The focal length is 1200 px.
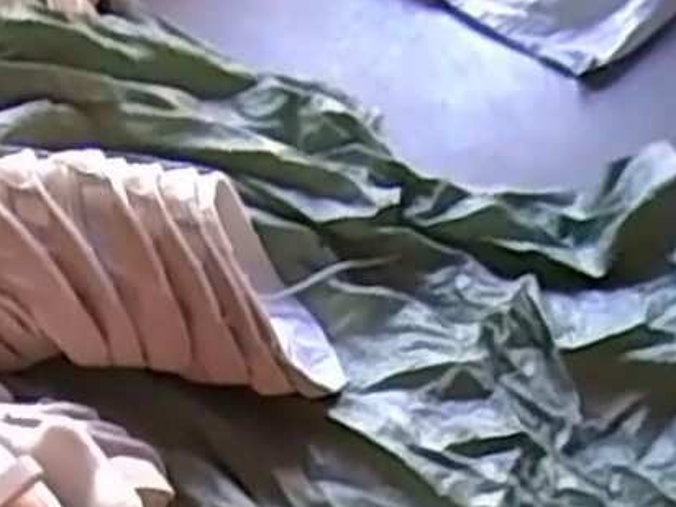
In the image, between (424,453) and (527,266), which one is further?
(527,266)

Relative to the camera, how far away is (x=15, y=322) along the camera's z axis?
93.5 cm

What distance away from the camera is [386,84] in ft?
4.322

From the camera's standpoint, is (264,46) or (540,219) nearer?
(540,219)

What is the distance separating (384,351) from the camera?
3.441 ft

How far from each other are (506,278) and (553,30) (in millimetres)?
385

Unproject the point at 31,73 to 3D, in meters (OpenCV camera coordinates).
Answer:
(-0.278, -0.164, 1.075)

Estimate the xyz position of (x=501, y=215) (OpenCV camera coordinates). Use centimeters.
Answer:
(15.3, -3.6, 114.0)

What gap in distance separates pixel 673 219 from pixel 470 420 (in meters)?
0.280

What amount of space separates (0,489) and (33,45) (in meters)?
0.758

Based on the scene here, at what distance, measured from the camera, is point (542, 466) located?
0.982 m

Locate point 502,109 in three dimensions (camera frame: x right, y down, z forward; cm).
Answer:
(17.6, -15.5, 129.7)

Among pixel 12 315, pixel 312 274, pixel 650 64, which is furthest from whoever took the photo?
pixel 650 64

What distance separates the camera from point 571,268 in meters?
1.120

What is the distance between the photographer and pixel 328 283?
1068 millimetres

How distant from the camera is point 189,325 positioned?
0.966m

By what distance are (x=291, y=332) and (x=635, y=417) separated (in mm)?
302

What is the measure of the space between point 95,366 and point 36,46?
0.317 metres

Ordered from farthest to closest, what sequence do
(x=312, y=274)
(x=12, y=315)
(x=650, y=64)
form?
(x=650, y=64) > (x=312, y=274) > (x=12, y=315)

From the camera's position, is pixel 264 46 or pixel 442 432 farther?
pixel 264 46

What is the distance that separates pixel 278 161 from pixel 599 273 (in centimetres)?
31.2

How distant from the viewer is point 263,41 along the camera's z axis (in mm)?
1412

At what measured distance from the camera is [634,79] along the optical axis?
134.4 cm
